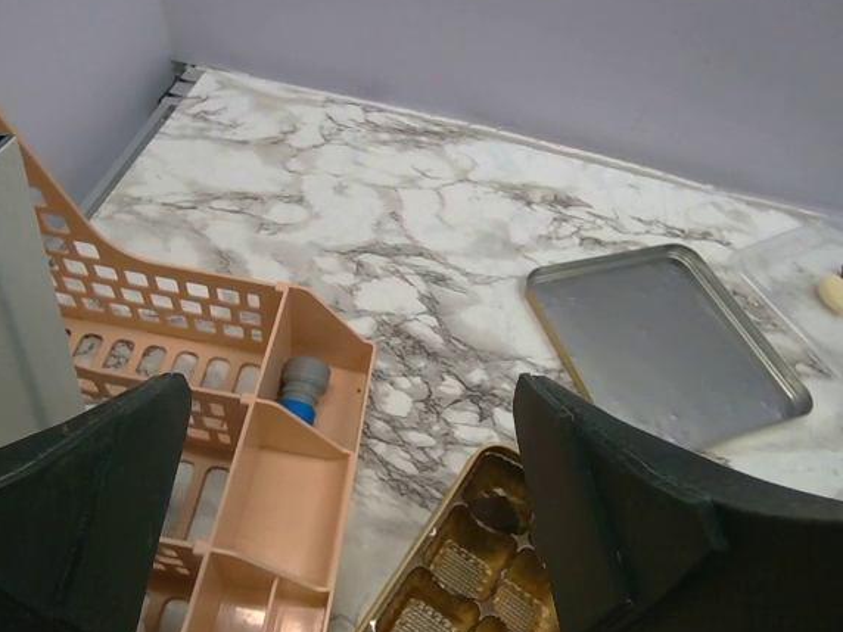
Report the distance the silver metal tray at (655,342) lies ahead of the fingertips along the gripper's heading. In meters, please. No need to be exact.

0.21

If I wanted my jaws lined up with the silver metal tray at (655,342), how far would I slide sideways (meters)? No need to be exact.

right: 0.24

Sideways adjustment for the shallow orange plastic organiser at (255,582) (meters)? No need to be exact.

left: 0.06

How far is the shallow orange plastic organiser from me, looking through this camera (meters)? No need to be exact.

0.30

